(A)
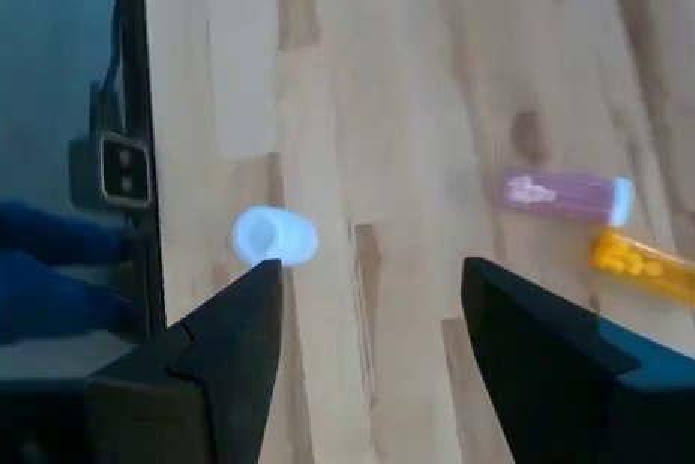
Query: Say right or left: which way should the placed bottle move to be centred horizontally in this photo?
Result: left
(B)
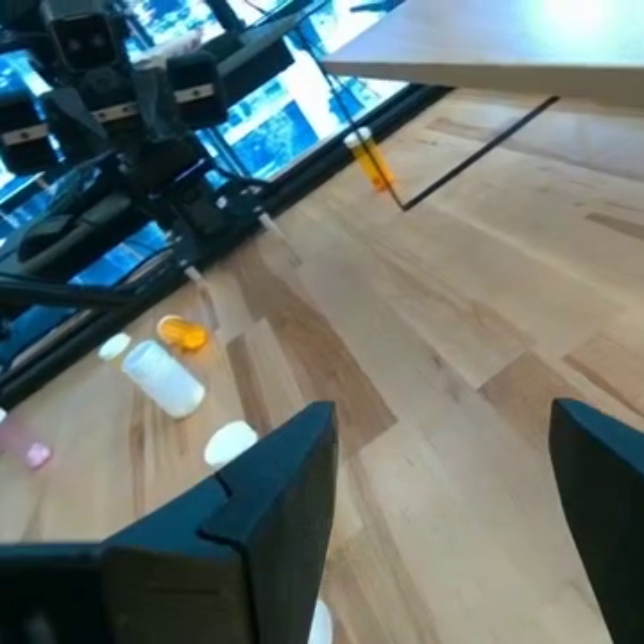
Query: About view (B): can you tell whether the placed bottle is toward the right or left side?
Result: left
